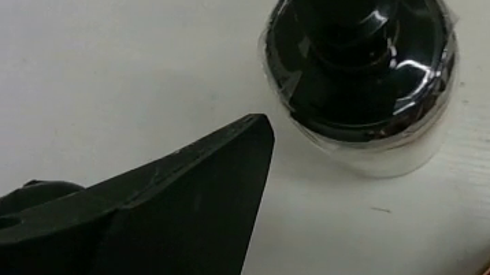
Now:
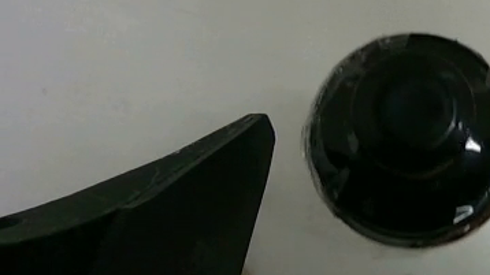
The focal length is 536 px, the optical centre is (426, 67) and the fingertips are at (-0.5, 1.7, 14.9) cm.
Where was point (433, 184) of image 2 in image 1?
[375, 80]
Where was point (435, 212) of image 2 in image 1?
[378, 106]
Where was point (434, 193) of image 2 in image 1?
[376, 88]
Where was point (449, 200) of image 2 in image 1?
[390, 94]
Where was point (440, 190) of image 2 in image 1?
[381, 86]
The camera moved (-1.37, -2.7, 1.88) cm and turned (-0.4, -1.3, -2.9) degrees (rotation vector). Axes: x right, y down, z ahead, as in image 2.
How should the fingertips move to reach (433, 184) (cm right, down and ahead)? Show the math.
Same point in image 1: (375, 80)
Lens distortion: small
With the camera's turn undone = (375, 80) rotated by (0.4, 1.3, 2.9) degrees = (387, 74)
Parallax in y = 74 - 184 = -110 px
Pixels from centre = 74 - 67 = 7 px
Depth = (focal length * move down - pixels from centre * move ahead) / parallax = (536 * (-2.7) - 7 * 1.88) / (-110) = (-1447.2 - 13.16) / (-110) = -1460.36 / (-110) = 13.3 cm
Right of the camera = (x - centre x) * depth / focal length = (433 - 426) * 13.3 / 536 = 0.2 cm
Down from the camera = (y - centre y) * depth / focal length = (184 - 67) * 13.3 / 536 = 2.9 cm
Offset = (right, down, depth) - fingertips = (0.2, 2.9, 13.3) - (-0.5, 1.7, 14.9) = (0.7, 1.2, -1.6) cm
If I closed now, would that point be between the fingertips? yes
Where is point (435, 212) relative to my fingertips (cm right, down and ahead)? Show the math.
Same point in image 1: (378, 106)
Lens distortion: small
With the camera's turn undone = (378, 106) rotated by (0.4, 1.3, 2.9) degrees = (388, 100)
Parallax in y = 100 - 212 = -112 px
Pixels from centre = 100 - 67 = 33 px
Depth = (focal length * move down - pixels from centre * move ahead) / parallax = (536 * (-2.7) - 33 * 1.88) / (-112) = (-1447.2 - 62.04) / (-112) = -1509.24 / (-112) = 13.5 cm
Right of the camera = (x - centre x) * depth / focal length = (435 - 426) * 13.5 / 536 = 0.2 cm
Down from the camera = (y - centre y) * depth / focal length = (212 - 67) * 13.5 / 536 = 3.7 cm
Offset = (right, down, depth) - fingertips = (0.2, 3.7, 13.5) - (-0.5, 1.7, 14.9) = (0.7, 2.0, -1.4) cm
If I closed now, would that point be between the fingertips? yes
